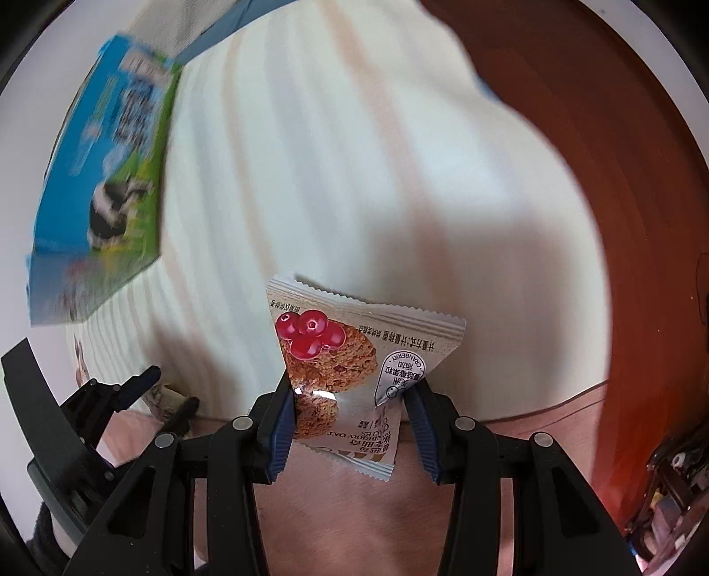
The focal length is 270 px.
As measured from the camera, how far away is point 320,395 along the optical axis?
3.65 inches

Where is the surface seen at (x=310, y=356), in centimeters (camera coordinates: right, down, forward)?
(-1.4, 2.0, 9.1)

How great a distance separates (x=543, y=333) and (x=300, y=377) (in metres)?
0.104

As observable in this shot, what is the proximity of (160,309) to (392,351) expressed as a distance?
6.58 inches

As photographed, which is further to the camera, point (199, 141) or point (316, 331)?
point (199, 141)

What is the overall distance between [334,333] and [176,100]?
0.751 ft

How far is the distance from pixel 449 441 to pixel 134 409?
1.088 feet

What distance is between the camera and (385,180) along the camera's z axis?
0.335ft

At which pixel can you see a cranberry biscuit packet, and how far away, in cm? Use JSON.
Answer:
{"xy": [354, 367], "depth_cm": 9.2}

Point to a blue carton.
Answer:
(106,177)

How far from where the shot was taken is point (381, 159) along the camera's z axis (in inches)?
3.95

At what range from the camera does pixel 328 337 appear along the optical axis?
9.2 cm

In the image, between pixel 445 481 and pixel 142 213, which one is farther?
pixel 142 213

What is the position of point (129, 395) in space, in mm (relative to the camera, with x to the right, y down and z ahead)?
(-170, 75, 147)

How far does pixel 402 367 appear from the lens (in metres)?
0.092

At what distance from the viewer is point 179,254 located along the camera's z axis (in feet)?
0.491

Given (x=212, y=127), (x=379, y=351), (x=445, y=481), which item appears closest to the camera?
(x=445, y=481)

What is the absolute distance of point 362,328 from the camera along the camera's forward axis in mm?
93

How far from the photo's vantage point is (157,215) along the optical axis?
157 millimetres
